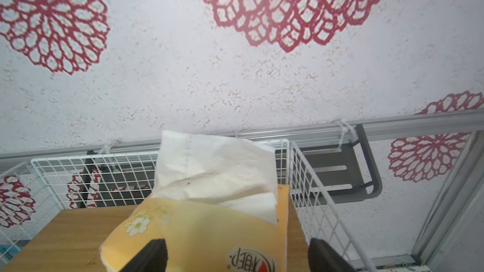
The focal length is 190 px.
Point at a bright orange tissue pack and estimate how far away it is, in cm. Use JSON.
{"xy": [226, 249], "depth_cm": 11.5}
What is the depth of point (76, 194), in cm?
42.7
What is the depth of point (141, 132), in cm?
36.2
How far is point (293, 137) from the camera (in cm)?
35.4
